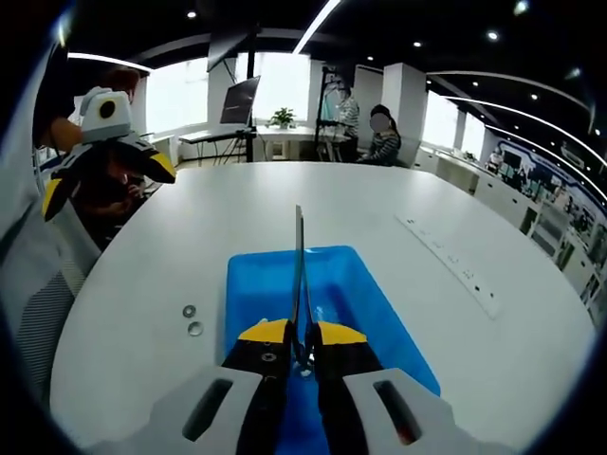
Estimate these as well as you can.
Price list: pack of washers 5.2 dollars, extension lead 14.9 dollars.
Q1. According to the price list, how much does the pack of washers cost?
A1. 5.2 dollars

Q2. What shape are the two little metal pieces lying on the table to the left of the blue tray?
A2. Round, like rings

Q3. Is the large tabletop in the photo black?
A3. No, it's white.

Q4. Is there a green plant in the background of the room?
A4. Yes, a green plant stands near the windows.

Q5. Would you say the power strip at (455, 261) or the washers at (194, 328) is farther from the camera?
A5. The power strip

